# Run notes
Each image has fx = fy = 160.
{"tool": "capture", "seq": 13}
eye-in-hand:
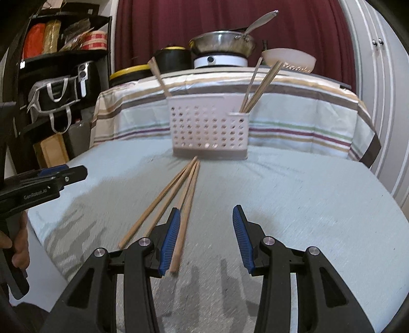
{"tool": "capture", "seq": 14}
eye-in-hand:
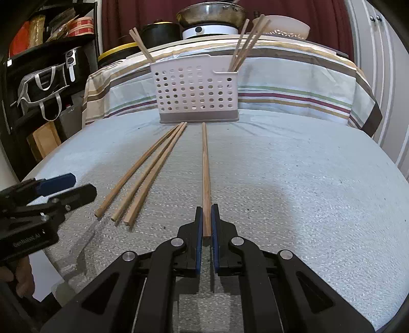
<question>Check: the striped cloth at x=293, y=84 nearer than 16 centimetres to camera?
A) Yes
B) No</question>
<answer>B</answer>
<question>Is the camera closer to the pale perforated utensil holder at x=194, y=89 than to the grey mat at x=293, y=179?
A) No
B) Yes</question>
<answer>A</answer>
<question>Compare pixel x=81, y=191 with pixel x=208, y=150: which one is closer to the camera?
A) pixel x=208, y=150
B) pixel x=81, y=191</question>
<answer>B</answer>
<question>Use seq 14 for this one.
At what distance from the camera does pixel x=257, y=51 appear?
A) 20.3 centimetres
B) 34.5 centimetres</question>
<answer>B</answer>
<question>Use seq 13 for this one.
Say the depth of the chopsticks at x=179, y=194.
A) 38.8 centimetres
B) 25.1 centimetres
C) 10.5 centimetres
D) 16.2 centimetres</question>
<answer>B</answer>
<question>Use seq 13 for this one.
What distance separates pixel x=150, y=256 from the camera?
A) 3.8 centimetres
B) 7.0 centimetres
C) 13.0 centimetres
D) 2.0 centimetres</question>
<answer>B</answer>
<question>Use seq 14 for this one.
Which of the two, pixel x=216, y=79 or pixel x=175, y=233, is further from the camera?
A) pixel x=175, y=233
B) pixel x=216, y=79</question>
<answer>B</answer>
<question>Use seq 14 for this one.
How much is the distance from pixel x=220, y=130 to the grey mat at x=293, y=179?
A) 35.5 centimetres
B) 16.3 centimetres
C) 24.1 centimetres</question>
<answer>B</answer>
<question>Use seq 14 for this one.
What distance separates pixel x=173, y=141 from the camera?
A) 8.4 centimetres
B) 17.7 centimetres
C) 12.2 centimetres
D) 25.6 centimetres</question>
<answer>D</answer>
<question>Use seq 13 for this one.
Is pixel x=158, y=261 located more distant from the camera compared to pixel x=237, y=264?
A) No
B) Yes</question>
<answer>A</answer>
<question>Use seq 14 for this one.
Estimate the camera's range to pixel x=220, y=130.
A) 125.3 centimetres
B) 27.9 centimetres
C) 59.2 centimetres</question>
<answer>B</answer>
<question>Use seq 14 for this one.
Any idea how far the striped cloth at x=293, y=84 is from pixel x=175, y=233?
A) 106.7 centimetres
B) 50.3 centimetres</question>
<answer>B</answer>
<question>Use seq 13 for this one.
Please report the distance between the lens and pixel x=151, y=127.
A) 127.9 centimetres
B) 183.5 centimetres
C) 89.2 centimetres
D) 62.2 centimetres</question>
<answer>D</answer>
